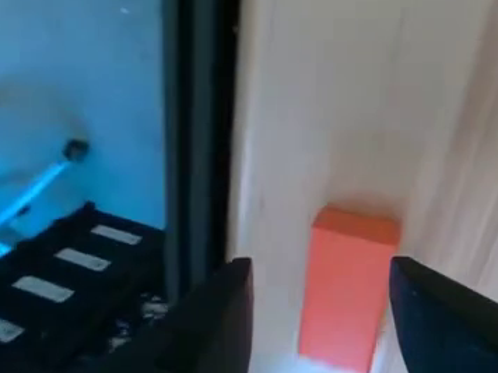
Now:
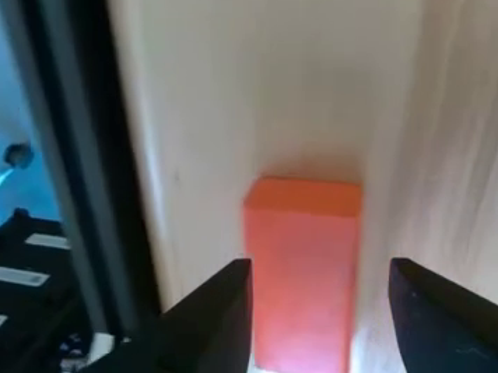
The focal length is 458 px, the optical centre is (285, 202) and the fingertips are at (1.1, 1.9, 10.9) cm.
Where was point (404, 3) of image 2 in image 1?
[449, 101]
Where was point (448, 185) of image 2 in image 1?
[467, 231]
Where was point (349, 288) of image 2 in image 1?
[382, 297]
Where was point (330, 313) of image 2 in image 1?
[366, 316]
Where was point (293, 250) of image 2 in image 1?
[345, 262]
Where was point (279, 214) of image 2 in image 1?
[337, 236]
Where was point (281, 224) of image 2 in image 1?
[339, 243]
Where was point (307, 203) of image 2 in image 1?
[359, 229]
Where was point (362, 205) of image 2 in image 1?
[400, 237]
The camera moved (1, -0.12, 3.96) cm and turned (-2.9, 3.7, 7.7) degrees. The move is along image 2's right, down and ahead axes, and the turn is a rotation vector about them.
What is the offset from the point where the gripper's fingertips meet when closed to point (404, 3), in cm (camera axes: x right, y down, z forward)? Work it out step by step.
Same point in image 1: (449, 101)
Lens distortion: small
Without the rotation = (449, 101) rotated by (2.9, -3.7, -7.7) degrees = (402, 60)
Parallax in y = 60 − 3 = 57 px
Pixels from centre = 60 − 202 = -142 px
Depth = (focal length × move down − pixels from centre × move ahead) ÷ parallax = (458 × (-0.12) − (-142) × 3.96) ÷ 57 = (-54.96 − (-562.32)) ÷ 57 = 507.36 ÷ 57 = 8.9 cm
Right of the camera = (x − centre x) × depth ÷ focal length = (404 − 285) × 8.9 ÷ 458 = 2.3 cm
Down from the camera = (y − centre y) × depth ÷ focal length = (3 − 202) × 8.9 ÷ 458 = -3.9 cm
From the fingertips = (right, down, depth) − fingertips = (2.3, -3.9, 8.9) − (1.1, 1.9, 10.9) = (1.2, -5.8, -2.0) cm
Is that point where the fingertips would close? no
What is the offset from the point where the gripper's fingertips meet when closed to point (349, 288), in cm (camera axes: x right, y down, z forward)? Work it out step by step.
Same point in image 1: (382, 297)
Lens distortion: small
Without the rotation = (382, 297) rotated by (2.9, -3.7, -7.7) degrees = (361, 261)
Parallax in y = 261 − 288 = -27 px
Pixels from centre = 261 − 202 = 59 px
Depth = (focal length × move down − pixels from centre × move ahead) ÷ parallax = (458 × (-0.12) − 59 × 3.96) ÷ (-27) = (-54.96 − 233.64) ÷ (-27) = -288.6 ÷ (-27) = 10.7 cm
Right of the camera = (x − centre x) × depth ÷ focal length = (349 − 285) × 10.7 ÷ 458 = 1.5 cm
Down from the camera = (y − centre y) × depth ÷ focal length = (288 − 202) × 10.7 ÷ 458 = 2.0 cm
From the fingertips = (right, down, depth) − fingertips = (1.5, 2.0, 10.7) − (1.1, 1.9, 10.9) = (0.4, 0.1, -0.2) cm
Is that point where the fingertips would close? yes
